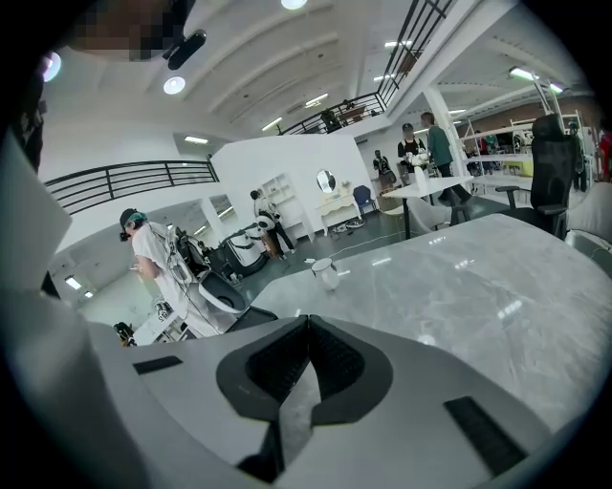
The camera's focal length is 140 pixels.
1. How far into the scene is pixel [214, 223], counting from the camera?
3.47 meters
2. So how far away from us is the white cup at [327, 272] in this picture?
0.45 meters
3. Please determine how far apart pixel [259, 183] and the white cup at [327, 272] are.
3.92 meters
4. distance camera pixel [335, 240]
3.11 meters
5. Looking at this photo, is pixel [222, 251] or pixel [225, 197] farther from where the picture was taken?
pixel [225, 197]
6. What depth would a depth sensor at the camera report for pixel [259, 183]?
3.66 meters
